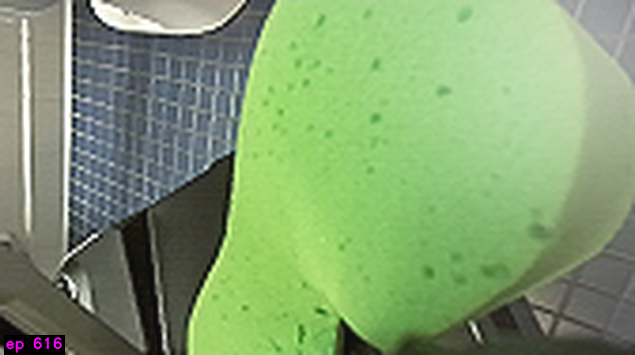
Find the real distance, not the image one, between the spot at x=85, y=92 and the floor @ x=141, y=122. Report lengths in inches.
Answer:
11.0
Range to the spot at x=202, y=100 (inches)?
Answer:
29.8
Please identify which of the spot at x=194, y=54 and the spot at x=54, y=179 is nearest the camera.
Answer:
spot at x=194, y=54
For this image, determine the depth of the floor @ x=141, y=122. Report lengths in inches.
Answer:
34.5
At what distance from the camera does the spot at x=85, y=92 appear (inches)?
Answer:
38.9
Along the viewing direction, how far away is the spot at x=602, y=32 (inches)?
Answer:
15.9
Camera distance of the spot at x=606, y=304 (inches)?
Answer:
17.3
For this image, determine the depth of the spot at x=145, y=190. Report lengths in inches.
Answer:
35.7
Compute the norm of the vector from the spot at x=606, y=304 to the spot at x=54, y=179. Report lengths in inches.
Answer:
55.3
